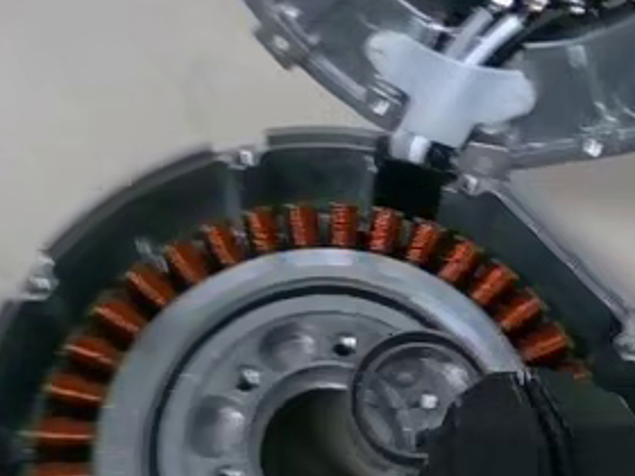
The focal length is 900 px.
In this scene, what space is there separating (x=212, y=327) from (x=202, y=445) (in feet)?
0.055

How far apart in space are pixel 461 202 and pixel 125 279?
5.0 cm

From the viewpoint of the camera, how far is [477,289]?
12.9 cm

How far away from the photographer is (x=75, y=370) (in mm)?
124

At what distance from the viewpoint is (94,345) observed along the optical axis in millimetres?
125

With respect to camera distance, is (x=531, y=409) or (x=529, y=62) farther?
(x=529, y=62)

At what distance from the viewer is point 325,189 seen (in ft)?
0.455

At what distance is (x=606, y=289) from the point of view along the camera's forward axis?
0.122 metres

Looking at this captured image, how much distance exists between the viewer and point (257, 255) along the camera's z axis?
13.3 centimetres

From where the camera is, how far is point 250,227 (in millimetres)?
135

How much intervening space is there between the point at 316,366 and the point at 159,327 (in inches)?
0.87

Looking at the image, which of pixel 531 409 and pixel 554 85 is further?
pixel 554 85

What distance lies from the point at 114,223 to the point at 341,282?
1.28 inches

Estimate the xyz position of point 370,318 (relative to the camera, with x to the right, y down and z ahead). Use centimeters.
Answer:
(0.8, 1.1, 12.6)

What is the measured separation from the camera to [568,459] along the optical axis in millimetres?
70

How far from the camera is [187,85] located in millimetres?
175

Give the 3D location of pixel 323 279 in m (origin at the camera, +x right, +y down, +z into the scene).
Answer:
(0.001, 0.006, 0.129)

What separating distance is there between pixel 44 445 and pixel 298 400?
3.3 cm

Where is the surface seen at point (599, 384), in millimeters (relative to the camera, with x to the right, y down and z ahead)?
(40, 21, 124)

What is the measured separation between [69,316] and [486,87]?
0.065 metres
